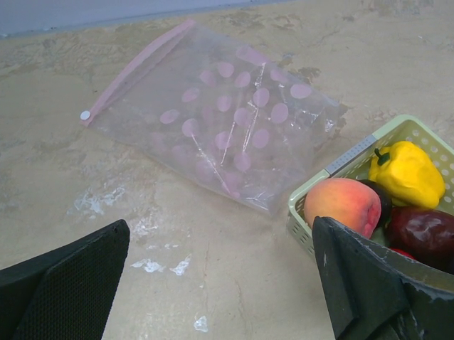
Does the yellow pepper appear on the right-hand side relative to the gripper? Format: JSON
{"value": true}
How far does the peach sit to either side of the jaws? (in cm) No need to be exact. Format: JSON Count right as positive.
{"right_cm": 11}
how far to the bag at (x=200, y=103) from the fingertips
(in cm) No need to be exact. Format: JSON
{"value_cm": 32}
